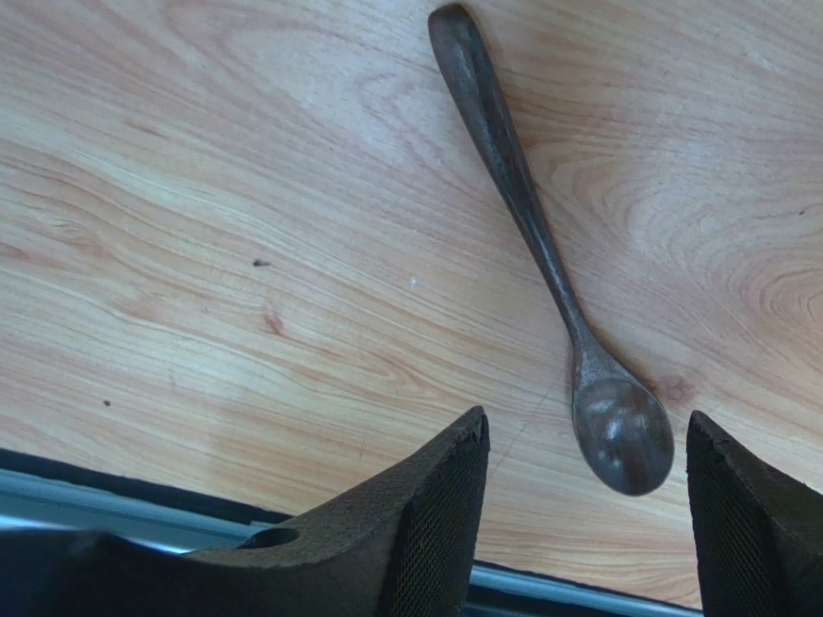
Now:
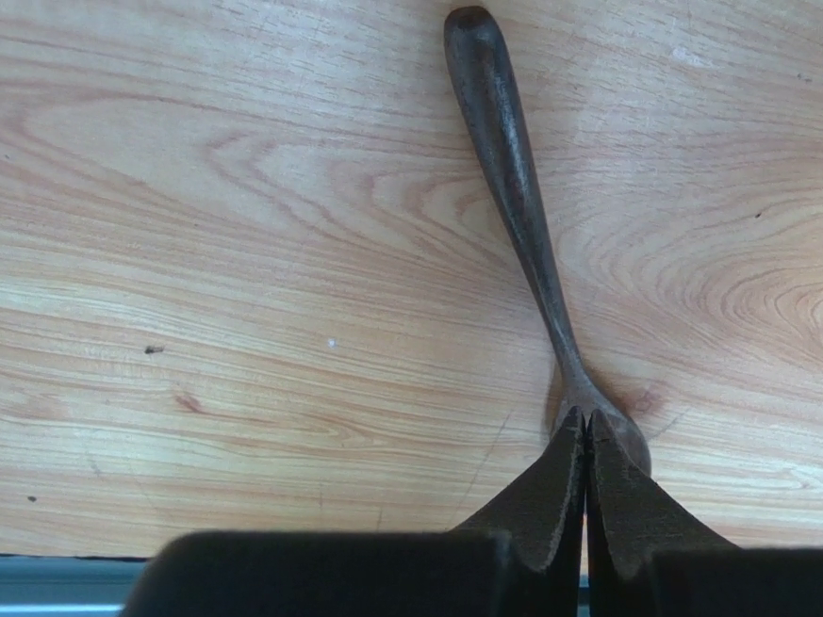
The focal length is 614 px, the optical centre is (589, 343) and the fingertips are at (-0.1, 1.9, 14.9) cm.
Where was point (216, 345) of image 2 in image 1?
[315, 267]
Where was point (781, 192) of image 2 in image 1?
out of view
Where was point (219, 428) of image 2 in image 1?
[292, 354]
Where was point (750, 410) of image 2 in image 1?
[774, 416]
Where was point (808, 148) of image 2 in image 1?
out of view
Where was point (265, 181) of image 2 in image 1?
[398, 118]
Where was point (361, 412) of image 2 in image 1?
[422, 358]
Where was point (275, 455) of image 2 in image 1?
[333, 393]
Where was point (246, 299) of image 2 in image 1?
[352, 226]
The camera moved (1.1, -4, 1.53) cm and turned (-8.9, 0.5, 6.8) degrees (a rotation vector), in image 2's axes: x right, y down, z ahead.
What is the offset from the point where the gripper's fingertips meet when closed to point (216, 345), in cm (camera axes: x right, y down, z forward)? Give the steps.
In image 1: (315, 267)
Lens distortion: small
Corrected for the turn = (315, 267) rotated by (8.9, -0.5, -6.8) degrees = (288, 202)
Parallax in y = 202 - 345 = -143 px
Pixels from centre = 202 - 343 = -141 px
Depth = (focal length * move down - pixels from centre * move ahead) / parallax = (614 * (-4) - (-141) * 1.53) / (-143) = (-2456 - (-215.73)) / (-143) = -2240.27 / (-143) = 15.7 cm
Right of the camera = (x - centre x) * depth / focal length = (216 - 589) * 15.7 / 614 = -9.5 cm
Down from the camera = (y - centre y) * depth / focal length = (345 - 343) * 15.7 / 614 = 0.1 cm
From the fingertips = (right, down, depth) - fingertips = (-9.5, 0.1, 15.7) - (-0.1, 1.9, 14.9) = (-9.4, -1.8, 0.8) cm
Between the fingers? no
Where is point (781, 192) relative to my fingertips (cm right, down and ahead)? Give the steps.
In image 1: out of view, so can't triangulate
Depth: about 15.3 cm
Right of the camera = (x - centre x) * depth / focal length = (781 - 589) * 15.3 / 614 = 4.8 cm
Down from the camera = (y - centre y) * depth / focal length = (192 - 343) * 15.3 / 614 = -3.8 cm
From the fingertips = (right, down, depth) - fingertips = (4.8, -3.8, 15.3) - (-0.1, 1.9, 14.9) = (4.9, -5.7, 0.4) cm
Between the fingers? no
